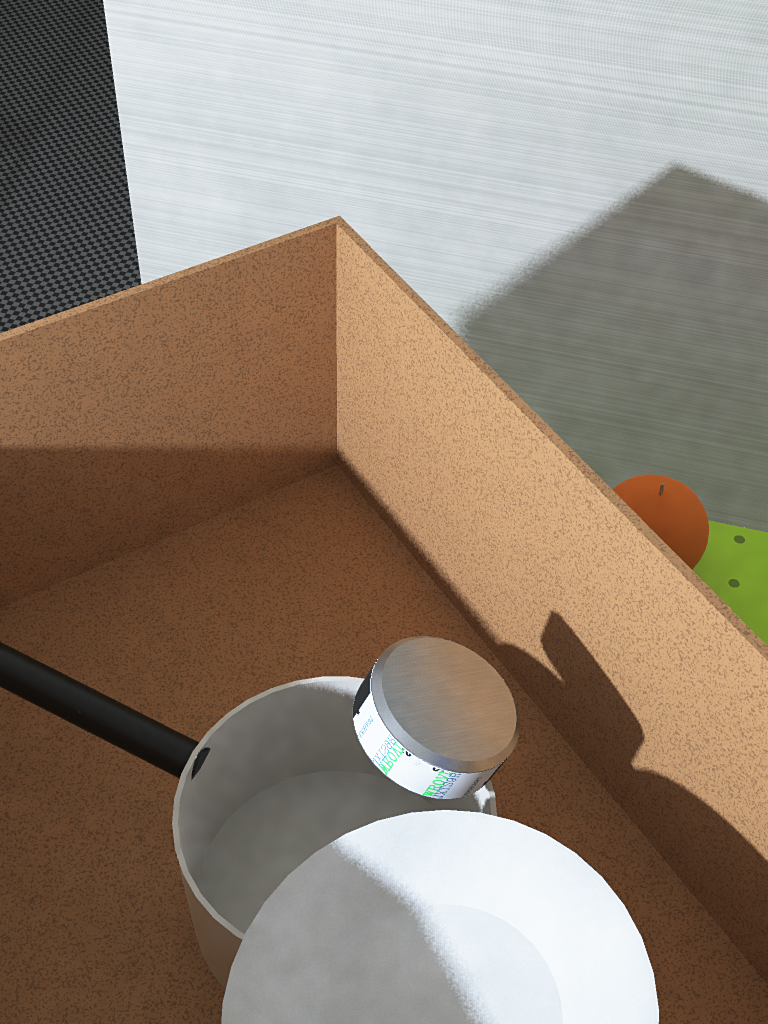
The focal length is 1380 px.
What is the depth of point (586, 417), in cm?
138.2
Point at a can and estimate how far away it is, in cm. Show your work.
Pixel: (435, 717)
Endpoints: (371, 670), (500, 766)
Size in the image = √((500 - 371)² + (766 - 670)²) = 161 px
True size ≈ 8.2 cm
Depth = focal length · true size / size in the image = 1380 · 8.2 / 161 = 70.3 cm
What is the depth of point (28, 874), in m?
0.796
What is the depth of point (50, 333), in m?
0.797
